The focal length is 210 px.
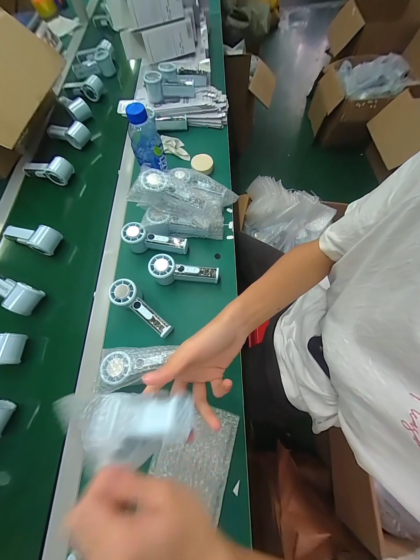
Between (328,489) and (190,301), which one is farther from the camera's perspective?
(328,489)

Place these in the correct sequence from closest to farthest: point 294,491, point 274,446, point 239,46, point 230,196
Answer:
1. point 230,196
2. point 294,491
3. point 274,446
4. point 239,46

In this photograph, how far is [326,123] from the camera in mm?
1405

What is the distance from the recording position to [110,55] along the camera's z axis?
80.6 centimetres

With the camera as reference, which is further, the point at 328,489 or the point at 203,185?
the point at 328,489

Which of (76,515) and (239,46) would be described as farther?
(239,46)

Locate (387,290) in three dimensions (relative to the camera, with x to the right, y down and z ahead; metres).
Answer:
(0.213, 0.013, 0.251)

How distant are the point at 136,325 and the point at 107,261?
181 millimetres

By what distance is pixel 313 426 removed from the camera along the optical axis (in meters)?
0.473

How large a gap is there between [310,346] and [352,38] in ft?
7.076

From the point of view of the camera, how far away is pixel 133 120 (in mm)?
420

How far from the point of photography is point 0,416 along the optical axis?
38.0 cm

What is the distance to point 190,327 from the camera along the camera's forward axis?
1.610 feet

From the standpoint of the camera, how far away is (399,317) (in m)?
0.220

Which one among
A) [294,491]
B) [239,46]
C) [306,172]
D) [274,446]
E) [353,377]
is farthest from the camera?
[306,172]

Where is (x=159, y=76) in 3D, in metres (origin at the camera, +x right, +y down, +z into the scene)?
(-0.151, -0.607, 0.621)

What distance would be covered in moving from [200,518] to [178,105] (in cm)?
90.3

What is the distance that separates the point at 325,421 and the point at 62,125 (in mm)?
1122

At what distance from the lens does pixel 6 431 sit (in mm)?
403

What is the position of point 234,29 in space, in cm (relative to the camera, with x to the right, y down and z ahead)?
(17.2, -173.9, 144.5)

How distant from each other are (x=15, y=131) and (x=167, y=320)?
64.5 centimetres

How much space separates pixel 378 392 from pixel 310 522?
0.738m

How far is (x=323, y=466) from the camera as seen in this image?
2.712ft
